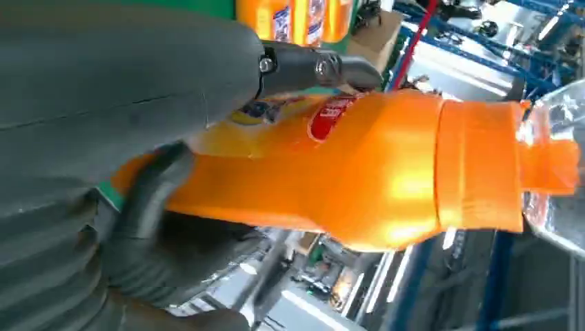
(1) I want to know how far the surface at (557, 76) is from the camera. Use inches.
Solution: 93.7 in
